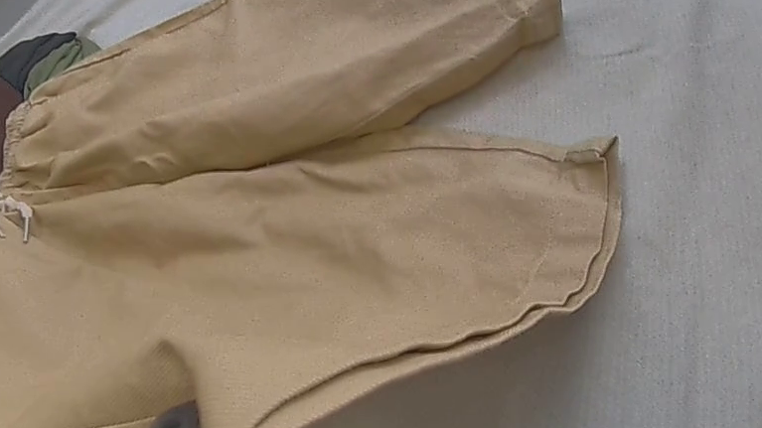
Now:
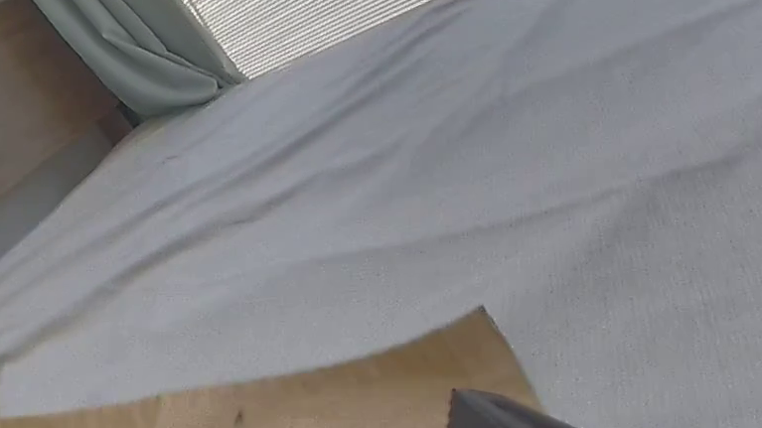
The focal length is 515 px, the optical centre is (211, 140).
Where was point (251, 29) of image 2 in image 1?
out of view
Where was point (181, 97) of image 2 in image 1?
out of view
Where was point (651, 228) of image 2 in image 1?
out of view
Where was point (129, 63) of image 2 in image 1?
out of view
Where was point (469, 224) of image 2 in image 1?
out of view
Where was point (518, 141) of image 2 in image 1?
out of view
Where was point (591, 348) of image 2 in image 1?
out of view
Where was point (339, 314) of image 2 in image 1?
out of view
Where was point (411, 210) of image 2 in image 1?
out of view
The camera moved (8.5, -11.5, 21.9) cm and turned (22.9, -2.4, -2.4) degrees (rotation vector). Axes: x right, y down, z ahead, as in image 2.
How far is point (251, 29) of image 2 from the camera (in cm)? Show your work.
Same point in image 1: out of view, so can't triangulate
Depth by eye ≈ 118.2 cm
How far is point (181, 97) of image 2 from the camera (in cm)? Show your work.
Same point in image 1: out of view, so can't triangulate
Depth by eye ≈ 118.2 cm
